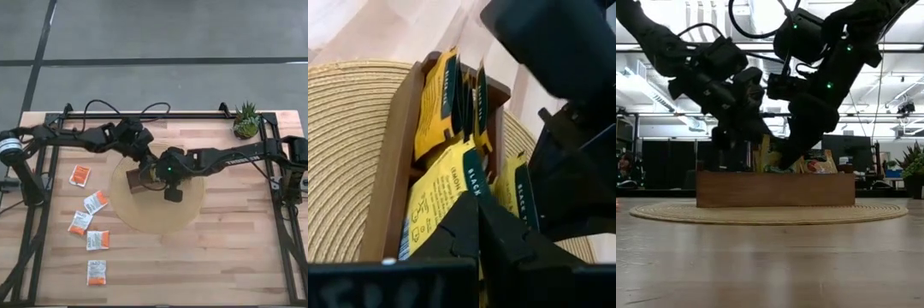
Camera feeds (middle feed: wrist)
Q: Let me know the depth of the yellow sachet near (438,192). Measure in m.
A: About 0.13 m.
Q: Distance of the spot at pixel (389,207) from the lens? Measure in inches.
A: About 6 in.
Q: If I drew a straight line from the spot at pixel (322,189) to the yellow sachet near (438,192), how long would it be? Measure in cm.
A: About 9 cm.
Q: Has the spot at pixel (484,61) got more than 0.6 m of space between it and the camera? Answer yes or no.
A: No.
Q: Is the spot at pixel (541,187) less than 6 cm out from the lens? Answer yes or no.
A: No.
